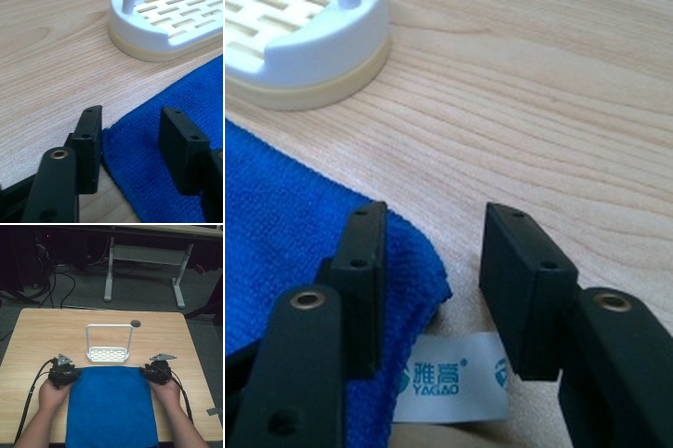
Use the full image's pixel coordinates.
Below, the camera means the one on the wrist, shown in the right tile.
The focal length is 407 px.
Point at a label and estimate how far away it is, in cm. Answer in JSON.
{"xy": [453, 380], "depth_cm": 9.7}
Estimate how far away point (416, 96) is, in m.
0.144
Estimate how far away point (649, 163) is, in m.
0.125
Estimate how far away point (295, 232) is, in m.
0.112
